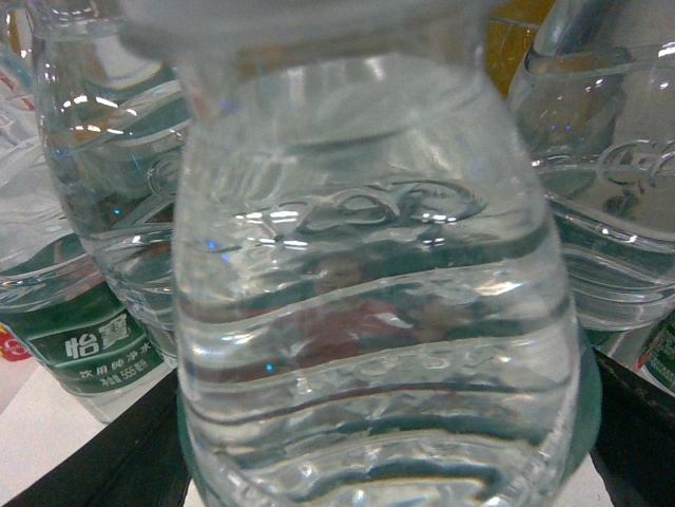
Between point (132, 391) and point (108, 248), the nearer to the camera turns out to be point (108, 248).
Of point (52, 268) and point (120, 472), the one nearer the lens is point (120, 472).
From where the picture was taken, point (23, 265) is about 5 inches away.
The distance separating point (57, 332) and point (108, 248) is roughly 2 inches.
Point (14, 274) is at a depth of 5 inches.
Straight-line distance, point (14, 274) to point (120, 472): 4 inches.
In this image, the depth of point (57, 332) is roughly 6 inches.
